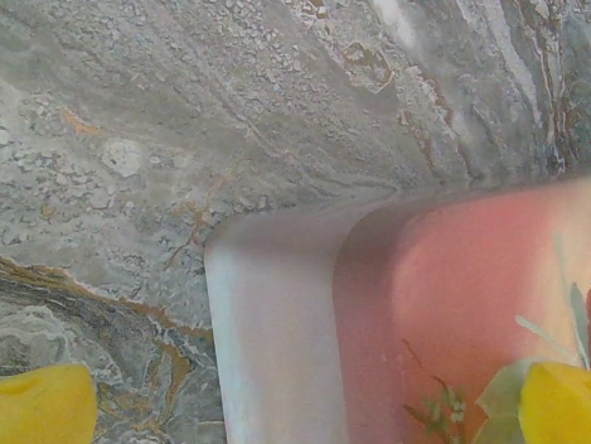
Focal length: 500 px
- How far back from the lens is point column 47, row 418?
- approximately 8.0 cm
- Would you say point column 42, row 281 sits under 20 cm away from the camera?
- yes
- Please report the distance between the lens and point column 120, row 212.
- approximately 13.6 cm
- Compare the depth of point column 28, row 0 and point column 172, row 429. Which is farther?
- point column 172, row 429
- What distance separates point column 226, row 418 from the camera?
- approximately 14.9 cm
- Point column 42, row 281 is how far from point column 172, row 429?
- approximately 5.7 cm
